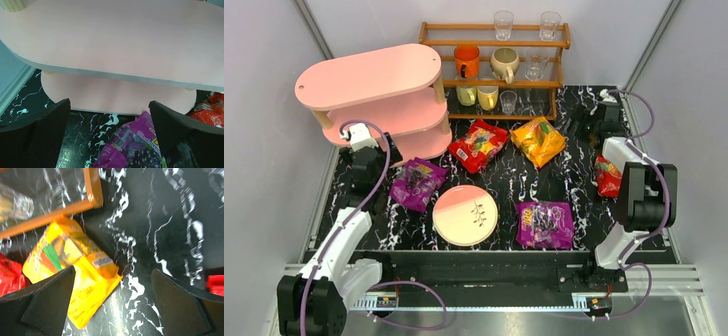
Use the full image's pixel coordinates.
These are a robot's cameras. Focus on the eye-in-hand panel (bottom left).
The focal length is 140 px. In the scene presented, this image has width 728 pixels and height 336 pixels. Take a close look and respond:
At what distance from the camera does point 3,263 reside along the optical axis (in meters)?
0.297

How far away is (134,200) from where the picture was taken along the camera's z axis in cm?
23.4

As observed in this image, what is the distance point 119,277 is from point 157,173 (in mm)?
178

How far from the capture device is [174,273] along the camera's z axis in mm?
210

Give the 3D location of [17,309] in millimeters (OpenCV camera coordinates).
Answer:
(-44, 26, 63)

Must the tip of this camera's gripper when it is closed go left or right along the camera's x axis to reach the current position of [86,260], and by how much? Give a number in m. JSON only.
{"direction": "left", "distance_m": 0.034}

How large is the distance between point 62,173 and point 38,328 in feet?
1.008

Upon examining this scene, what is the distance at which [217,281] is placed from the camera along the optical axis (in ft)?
0.599

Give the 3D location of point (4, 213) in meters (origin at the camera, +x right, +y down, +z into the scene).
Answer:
(-0.216, -0.079, 0.268)

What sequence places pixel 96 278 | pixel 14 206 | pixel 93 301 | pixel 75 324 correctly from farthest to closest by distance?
1. pixel 14 206
2. pixel 75 324
3. pixel 93 301
4. pixel 96 278

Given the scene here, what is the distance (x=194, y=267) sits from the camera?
200 millimetres

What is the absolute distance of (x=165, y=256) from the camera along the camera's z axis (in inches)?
8.45

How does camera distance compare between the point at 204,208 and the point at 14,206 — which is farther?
the point at 14,206

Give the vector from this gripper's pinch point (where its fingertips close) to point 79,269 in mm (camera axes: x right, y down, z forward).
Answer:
(-45, 2, 38)

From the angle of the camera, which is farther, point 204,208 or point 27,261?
point 27,261

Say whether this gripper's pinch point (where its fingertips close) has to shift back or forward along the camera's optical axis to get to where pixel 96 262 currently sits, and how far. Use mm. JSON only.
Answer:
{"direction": "forward", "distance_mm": 46}

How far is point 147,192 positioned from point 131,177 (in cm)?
4.1

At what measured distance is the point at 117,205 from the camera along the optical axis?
0.246 m

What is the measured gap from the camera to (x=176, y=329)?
0.091 metres

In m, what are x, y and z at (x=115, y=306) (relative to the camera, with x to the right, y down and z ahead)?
(0.003, 0.096, 0.246)

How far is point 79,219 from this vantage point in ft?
0.906

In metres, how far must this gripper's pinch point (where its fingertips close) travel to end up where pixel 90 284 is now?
0.054

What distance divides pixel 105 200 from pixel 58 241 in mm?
117

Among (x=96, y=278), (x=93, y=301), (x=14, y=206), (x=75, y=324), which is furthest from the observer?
(x=14, y=206)

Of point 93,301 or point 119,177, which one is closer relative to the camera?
point 93,301

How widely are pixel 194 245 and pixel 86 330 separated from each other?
0.246 m

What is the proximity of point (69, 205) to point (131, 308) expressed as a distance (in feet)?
0.723
